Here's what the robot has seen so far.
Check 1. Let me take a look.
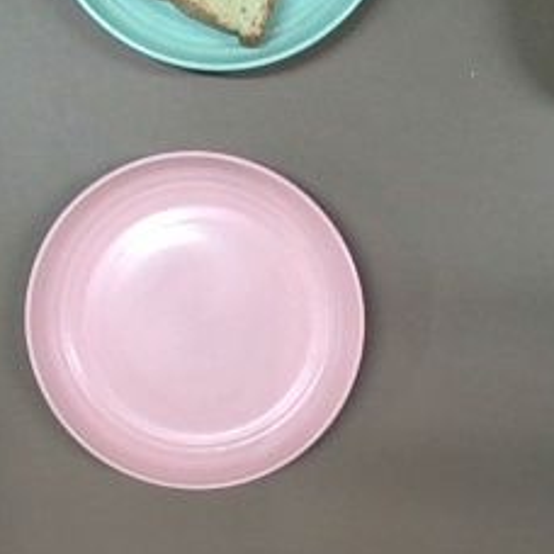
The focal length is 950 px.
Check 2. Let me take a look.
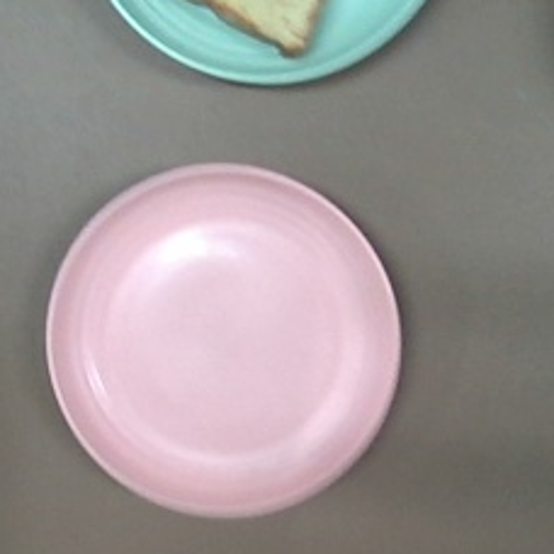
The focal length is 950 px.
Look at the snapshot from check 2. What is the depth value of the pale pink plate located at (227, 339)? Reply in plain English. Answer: The depth of the pale pink plate located at (227, 339) is 54.5 cm.
